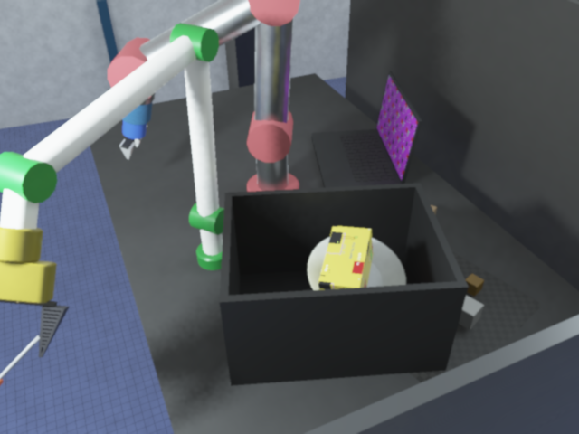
Q: Let me know the depth of the box seen at (347, 259). Use centimetres.
A: 91.5
Q: what is distance of the cube seen at (470, 313) to the camera
Use centimetres.
A: 104.5
Q: How far off is the surface at (327, 181) from whoever took this picture (centimetres)?
A: 147.4
Q: depth of the surface at (421, 249)
Use centimetres.
A: 106.5
Q: What is the depth value of the surface at (123, 339) (centimetres)?
A: 217.5
